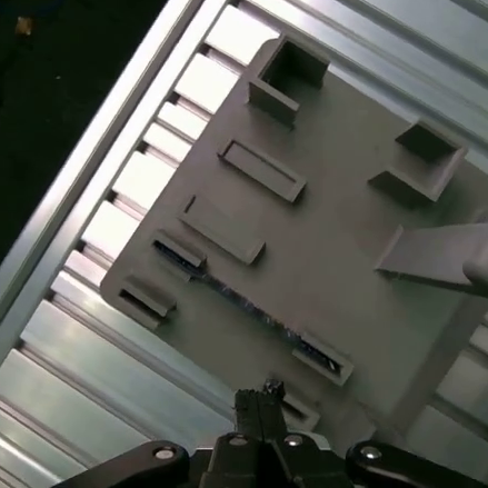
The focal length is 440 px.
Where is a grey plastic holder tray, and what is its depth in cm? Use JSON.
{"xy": [254, 255], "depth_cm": 27.3}
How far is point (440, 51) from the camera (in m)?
0.292
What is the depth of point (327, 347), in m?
0.261
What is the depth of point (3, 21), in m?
1.159
